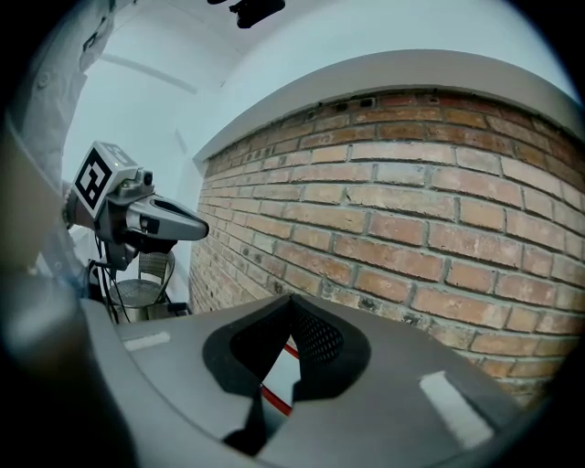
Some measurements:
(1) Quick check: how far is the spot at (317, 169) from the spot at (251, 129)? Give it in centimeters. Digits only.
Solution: 41.5
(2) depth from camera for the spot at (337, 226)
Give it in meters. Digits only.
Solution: 0.313
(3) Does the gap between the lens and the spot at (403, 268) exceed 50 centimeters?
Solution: No.
